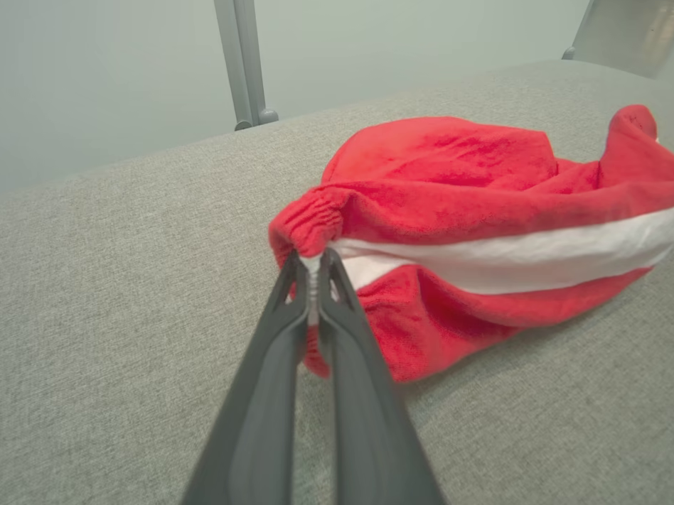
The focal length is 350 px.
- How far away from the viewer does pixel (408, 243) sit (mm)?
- 114 mm
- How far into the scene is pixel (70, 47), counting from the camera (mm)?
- 448 mm
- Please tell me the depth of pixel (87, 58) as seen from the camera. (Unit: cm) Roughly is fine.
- 47 cm
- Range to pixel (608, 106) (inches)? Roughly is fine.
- 16 in
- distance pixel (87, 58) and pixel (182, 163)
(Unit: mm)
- 350 mm
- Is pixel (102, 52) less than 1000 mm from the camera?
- yes
